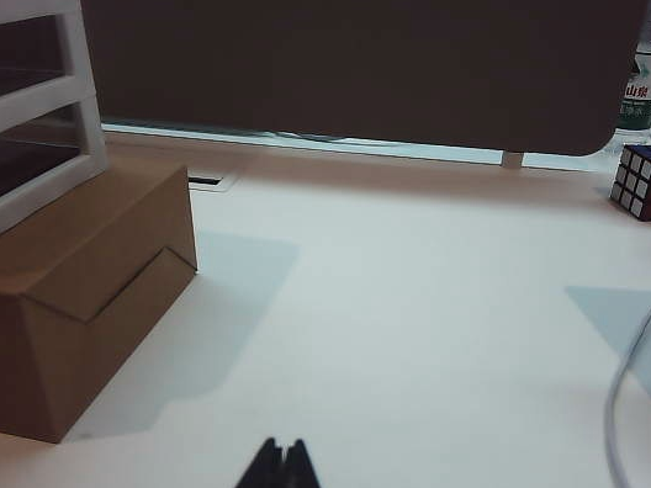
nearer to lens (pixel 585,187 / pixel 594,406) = pixel 594,406
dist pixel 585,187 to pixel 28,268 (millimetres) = 547
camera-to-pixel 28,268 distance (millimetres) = 267
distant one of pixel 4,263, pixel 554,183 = pixel 554,183
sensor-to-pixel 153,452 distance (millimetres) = 288
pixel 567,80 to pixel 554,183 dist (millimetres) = 110
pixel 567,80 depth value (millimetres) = 576
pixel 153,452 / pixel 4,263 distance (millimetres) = 118
